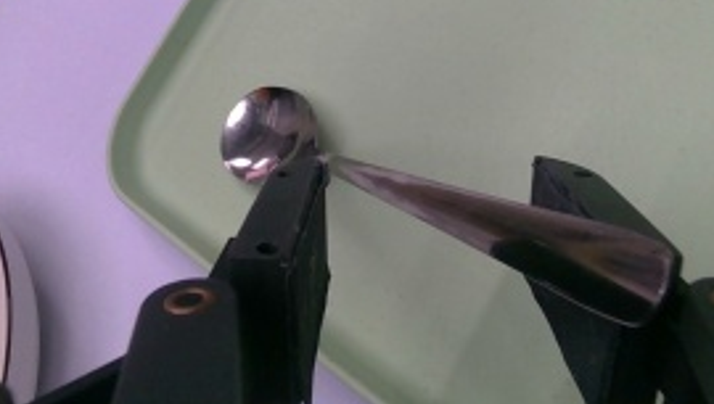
Question: How far away from the viewer does the point at (683,38) sit?
(A) 150 millimetres (B) 33 millimetres (C) 71 millimetres (D) 16 millimetres
Answer: A

Question: Check whether the distance from the camera to the point at (181,30) exceeds 100 millimetres.
(A) Yes (B) No
Answer: A

Question: Find the distance between the point at (360,291) and the camera.
(A) 175 millimetres (B) 253 millimetres (C) 528 millimetres (D) 365 millimetres
Answer: A

Question: Is the point at (371,339) nearer to the point the photo was taken from than the point at (527,241)?
(A) No (B) Yes
Answer: A

Question: Estimate the real-world distance between the point at (181,30) and the point at (683,38).
(A) 109 millimetres (B) 187 millimetres
Answer: B

Question: Compute the depth of the point at (678,56) in camera coordinates.
(A) 81 millimetres (B) 150 millimetres
Answer: B

